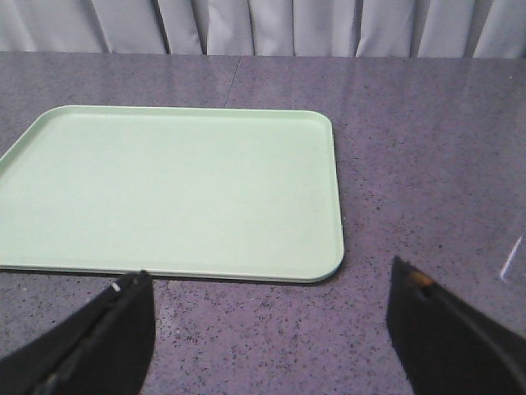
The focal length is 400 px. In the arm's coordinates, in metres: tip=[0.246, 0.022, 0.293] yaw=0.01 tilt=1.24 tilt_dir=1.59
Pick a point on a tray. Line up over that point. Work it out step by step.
Tray: at (196, 192)
Spot straight below the gripper: below the picture
Error right in the picture ≈ -0.081 m
Error up in the picture ≈ 0.253 m
Picture right, in the arm's axes = (cos(yaw), sin(yaw)) = (cos(0.01), sin(0.01)) = (1.000, 0.010)
Picture up, in the arm's axes = (-sin(yaw), cos(yaw)) = (-0.010, 1.000)
Move = error right * picture right + error up * picture up = -0.081 * (1.000, 0.010) + 0.253 * (-0.010, 1.000) = (-0.084, 0.252) m
Target = tip + move = (0.246, 0.022) + (-0.084, 0.252) = (0.162, 0.274) m
Length of the move = sqrt((-0.084)^2 + 0.252^2) = 0.266 m
Lined up before moving (within 0.02 m)? 0.266 >= 0.02, so no
